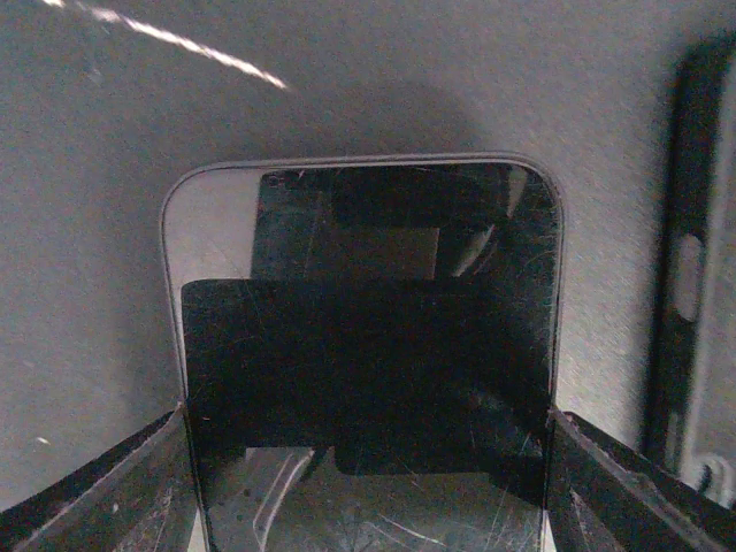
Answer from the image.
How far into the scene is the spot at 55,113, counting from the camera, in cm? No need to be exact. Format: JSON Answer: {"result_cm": 8}
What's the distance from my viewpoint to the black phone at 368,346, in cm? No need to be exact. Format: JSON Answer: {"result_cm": 8}
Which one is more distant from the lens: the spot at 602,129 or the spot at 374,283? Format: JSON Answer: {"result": "spot at 602,129"}
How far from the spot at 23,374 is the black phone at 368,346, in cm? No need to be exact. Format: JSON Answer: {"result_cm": 7}
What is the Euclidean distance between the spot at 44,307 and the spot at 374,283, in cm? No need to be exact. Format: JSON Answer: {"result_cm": 6}
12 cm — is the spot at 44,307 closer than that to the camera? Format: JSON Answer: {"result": true}
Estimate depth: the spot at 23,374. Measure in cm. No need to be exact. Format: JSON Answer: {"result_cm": 9}
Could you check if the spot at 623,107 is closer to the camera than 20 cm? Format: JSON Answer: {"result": true}
